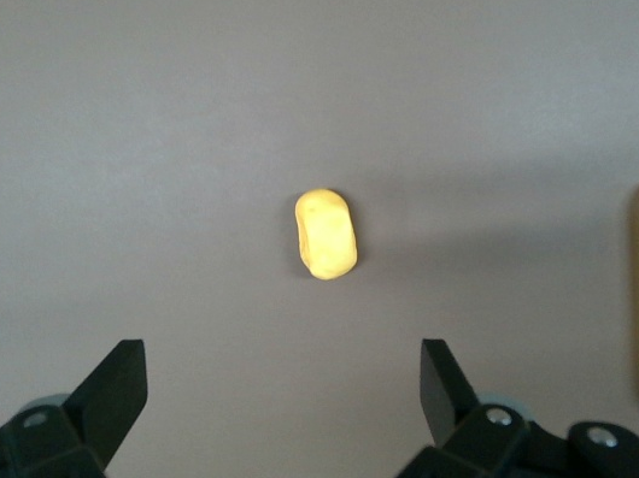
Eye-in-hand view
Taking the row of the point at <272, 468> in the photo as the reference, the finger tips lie above it.
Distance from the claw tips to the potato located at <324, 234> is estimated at 26.4 centimetres.
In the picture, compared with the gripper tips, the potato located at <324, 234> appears higher.
